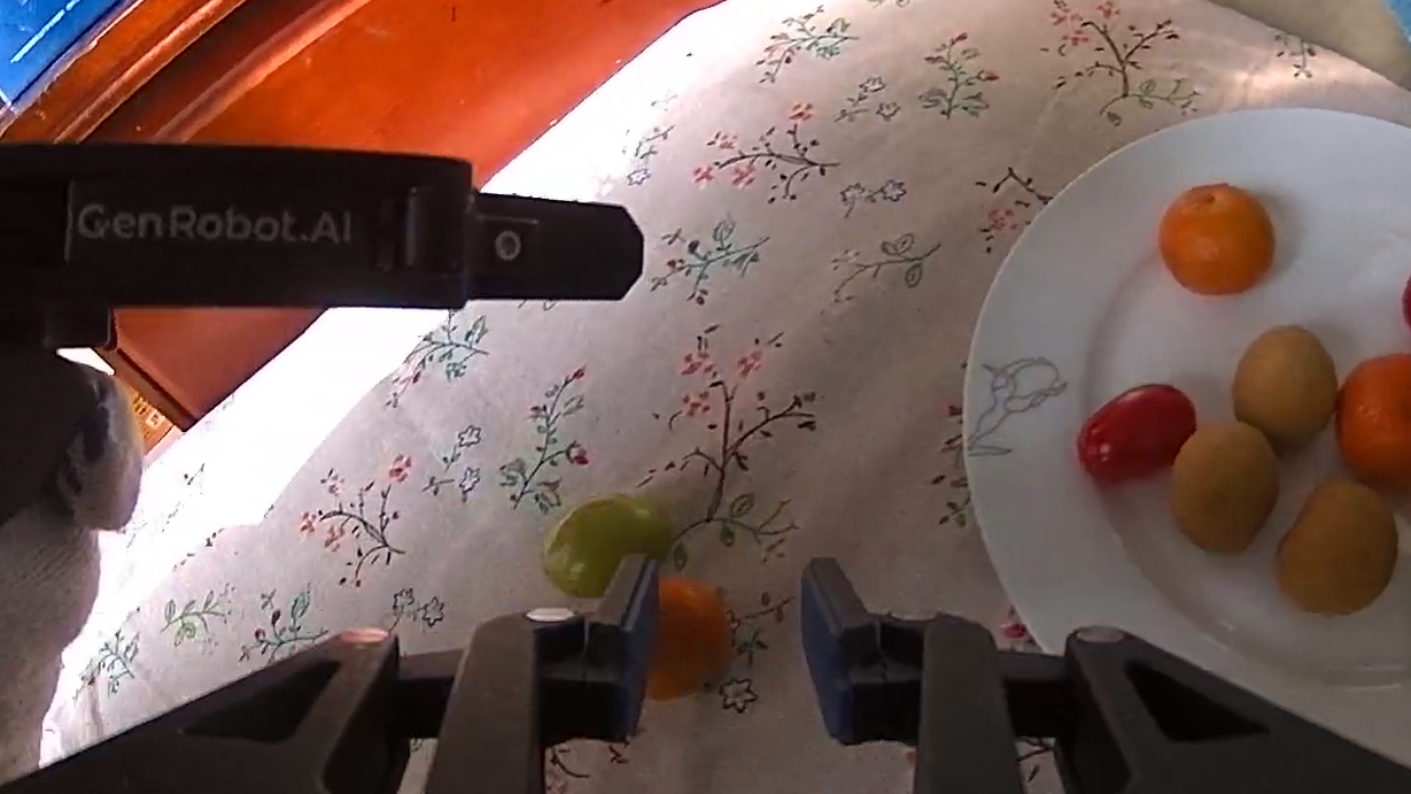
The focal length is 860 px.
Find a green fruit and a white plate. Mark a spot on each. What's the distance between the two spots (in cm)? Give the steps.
Green fruit: at (614, 529), depth ~ 21.9 cm
White plate: at (1086, 316), depth ~ 21.4 cm
Difference across the image ~ 13.7 cm
Depth difference = 21.9 - 21.4 = 0.5 cm
Total distance = sqrt(difference across the image**2 + depth difference**2) = sqrt(13.7**2 + 0.5**2) = 13.7 cm
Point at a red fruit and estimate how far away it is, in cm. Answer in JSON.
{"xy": [1131, 436], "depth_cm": 18.0}
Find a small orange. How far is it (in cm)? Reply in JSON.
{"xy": [1214, 233], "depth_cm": 19.3}
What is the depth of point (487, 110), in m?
0.376
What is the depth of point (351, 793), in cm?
6.6
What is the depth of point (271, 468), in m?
0.319
